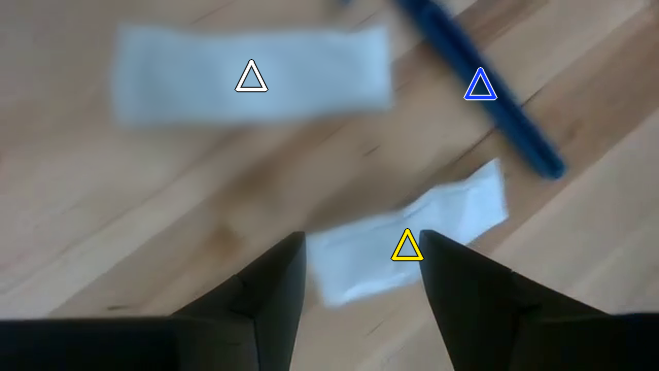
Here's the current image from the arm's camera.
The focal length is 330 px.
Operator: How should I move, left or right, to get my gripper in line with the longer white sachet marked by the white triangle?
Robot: left
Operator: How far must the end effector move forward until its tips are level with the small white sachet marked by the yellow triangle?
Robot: roughly 12 millimetres
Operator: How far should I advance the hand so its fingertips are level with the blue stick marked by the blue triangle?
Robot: roughly 30 millimetres
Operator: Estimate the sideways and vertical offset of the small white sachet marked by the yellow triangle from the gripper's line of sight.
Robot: right: 16 millimetres / down: 8 millimetres
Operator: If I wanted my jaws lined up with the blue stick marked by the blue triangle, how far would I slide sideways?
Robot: right: 42 millimetres
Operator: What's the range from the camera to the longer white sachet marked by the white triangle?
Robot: roughly 107 millimetres
